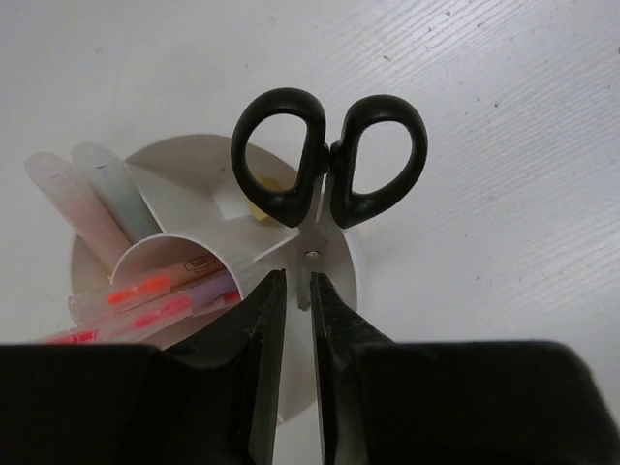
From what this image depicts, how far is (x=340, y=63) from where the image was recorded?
0.242 m

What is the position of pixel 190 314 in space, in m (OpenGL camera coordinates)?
(-0.054, -0.034, -0.168)

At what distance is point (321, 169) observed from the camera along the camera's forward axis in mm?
125

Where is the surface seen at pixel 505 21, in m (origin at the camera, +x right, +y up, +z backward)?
(0.113, 0.127, -0.220)

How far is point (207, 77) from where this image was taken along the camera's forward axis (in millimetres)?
260

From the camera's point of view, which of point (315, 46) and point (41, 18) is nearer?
point (315, 46)

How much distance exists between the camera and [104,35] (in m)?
0.272

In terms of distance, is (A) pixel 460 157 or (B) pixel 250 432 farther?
(A) pixel 460 157

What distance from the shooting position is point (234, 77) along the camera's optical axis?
0.256m

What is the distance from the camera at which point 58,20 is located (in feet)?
0.911

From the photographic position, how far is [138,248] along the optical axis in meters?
0.154

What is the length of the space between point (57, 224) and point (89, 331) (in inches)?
7.64

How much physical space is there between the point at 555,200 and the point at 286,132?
6.80 inches

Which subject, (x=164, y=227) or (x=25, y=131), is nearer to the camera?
(x=164, y=227)

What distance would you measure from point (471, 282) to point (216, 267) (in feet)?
0.526

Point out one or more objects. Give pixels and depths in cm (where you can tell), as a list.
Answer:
- scissors (324, 185)
- round white tub (93, 252): 18.4 cm
- central cup (193, 253): 17.1 cm

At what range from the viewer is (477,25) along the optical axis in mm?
223

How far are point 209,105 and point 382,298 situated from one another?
0.583 ft
